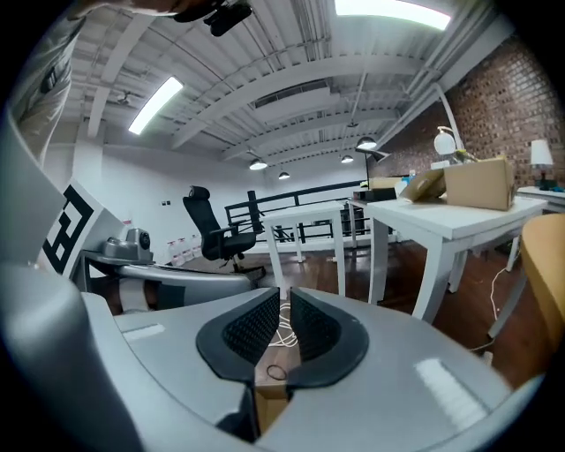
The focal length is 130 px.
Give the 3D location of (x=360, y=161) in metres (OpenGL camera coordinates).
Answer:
(3.236, 2.556, -4.889)

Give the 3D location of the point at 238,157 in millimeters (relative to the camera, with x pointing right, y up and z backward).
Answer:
(-1766, 2499, -4676)

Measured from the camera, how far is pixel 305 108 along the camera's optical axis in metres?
2.087

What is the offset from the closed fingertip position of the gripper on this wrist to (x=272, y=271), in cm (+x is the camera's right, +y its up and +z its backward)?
(-14.9, -58.6, -153.6)

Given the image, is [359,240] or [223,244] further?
[359,240]

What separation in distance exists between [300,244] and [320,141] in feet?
14.376

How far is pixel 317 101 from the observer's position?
1.916 meters

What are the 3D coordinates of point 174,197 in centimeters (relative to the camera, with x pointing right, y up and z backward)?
(-251.4, 56.6, -248.5)

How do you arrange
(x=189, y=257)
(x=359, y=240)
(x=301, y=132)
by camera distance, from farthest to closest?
(x=301, y=132)
(x=189, y=257)
(x=359, y=240)

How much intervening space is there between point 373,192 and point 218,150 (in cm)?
458.1

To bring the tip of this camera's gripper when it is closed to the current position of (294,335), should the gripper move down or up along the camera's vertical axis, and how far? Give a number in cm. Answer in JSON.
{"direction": "down", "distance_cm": 68.7}

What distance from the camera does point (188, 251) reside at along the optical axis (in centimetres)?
256.8

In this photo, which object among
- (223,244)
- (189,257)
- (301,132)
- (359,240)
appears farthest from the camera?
(301,132)

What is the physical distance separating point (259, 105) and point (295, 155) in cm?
320.7

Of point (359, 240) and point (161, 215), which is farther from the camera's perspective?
point (161, 215)

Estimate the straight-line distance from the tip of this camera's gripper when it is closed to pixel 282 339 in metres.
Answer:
0.917

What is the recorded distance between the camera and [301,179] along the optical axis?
532.0 cm

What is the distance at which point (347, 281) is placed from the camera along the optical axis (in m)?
1.144

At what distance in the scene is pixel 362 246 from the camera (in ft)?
5.855

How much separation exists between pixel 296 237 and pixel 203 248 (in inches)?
42.39

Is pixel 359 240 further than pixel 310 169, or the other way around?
pixel 310 169

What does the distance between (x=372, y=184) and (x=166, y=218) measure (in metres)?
3.503

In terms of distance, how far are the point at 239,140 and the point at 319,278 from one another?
13.664ft

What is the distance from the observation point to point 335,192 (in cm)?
508.8

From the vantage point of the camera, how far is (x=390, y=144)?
318.3cm

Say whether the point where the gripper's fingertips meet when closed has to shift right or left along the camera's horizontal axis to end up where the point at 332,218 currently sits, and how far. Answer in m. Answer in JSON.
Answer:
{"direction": "right", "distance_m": 0.316}

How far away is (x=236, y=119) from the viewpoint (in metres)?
2.519
